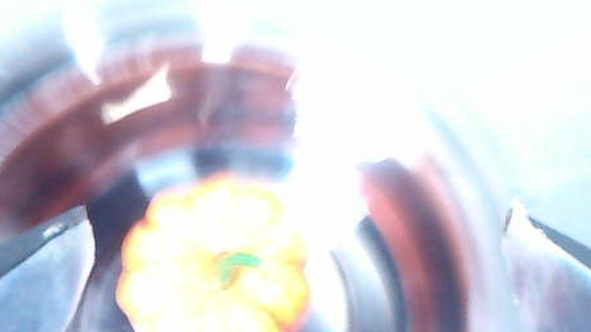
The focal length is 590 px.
Report the horizontal and vertical correction that brings the gripper in line with the pumpkin. Use a full sentence.
In the wrist camera view, aligning the jaws with the pumpkin takes a move of 36 millimetres left and 85 millimetres down.

By how much should the gripper move forward to bring its tips level with the pumpkin? Use a full sentence.
Depth-wise, along the approach, the pumpkin lies in front of the fingers by 86 millimetres.

